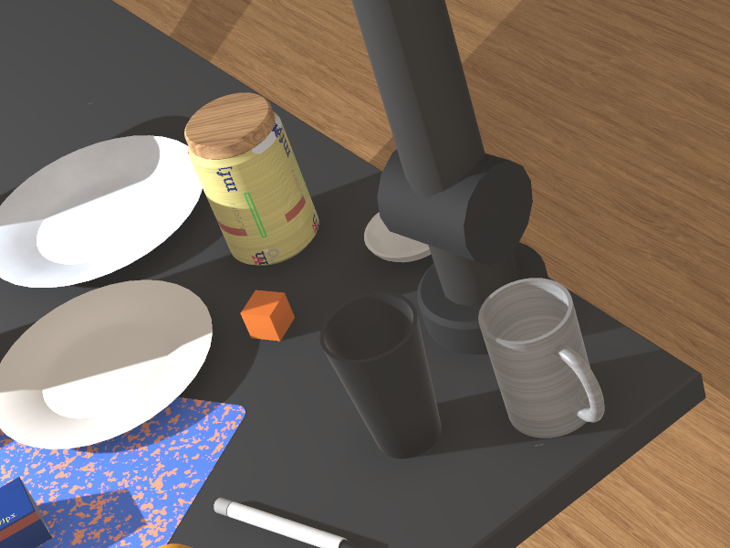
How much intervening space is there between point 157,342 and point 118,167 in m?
0.283

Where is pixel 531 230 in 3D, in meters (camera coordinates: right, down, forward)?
(0.284, -0.074, 2.663)

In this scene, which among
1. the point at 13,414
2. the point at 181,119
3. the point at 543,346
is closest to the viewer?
the point at 543,346

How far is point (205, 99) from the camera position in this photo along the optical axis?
1.617m

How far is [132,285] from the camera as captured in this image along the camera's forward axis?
1.384 metres

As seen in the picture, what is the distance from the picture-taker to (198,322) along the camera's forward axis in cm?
131.9

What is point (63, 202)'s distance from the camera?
1537mm

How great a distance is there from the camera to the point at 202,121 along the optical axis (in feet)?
4.351

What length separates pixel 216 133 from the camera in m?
1.304

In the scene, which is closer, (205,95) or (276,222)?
(276,222)

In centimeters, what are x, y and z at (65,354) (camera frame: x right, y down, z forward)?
(-26.0, 7.0, 135.3)

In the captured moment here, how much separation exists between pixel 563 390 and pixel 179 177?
539 millimetres

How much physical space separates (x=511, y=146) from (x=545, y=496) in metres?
1.816

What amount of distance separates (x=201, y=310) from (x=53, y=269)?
7.58 inches

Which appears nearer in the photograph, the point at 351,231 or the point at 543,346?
the point at 543,346

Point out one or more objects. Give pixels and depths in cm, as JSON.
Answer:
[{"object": "plate", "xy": [102, 363], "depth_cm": 132.9}, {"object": "jar", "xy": [251, 178], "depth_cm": 130.8}]

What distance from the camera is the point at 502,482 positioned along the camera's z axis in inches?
43.62

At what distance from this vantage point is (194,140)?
1.306m
